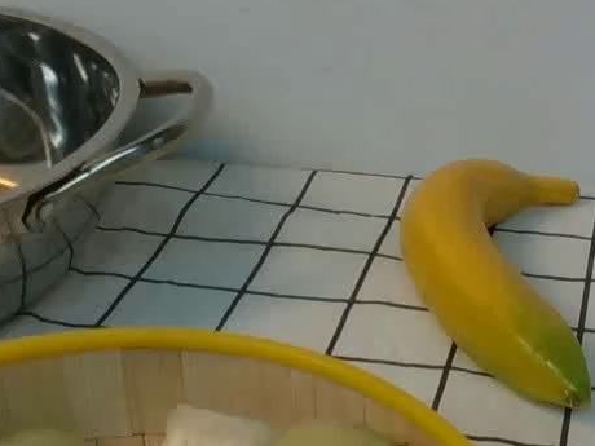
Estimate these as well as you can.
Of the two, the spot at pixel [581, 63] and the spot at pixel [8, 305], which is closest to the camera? spot at pixel [8, 305]
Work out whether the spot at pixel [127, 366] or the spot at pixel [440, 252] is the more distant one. spot at pixel [440, 252]
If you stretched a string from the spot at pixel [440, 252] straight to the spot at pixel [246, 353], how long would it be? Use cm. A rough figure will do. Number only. 13
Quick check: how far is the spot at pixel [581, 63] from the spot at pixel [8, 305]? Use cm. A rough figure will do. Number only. 29
